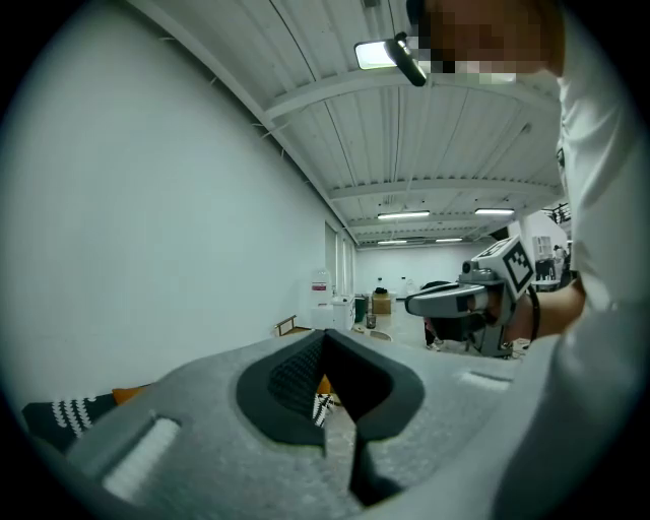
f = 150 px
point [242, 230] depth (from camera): 3.8 feet.
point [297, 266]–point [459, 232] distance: 18.8 feet.
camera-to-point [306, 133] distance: 5.0 feet.
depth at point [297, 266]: 6.5 feet.
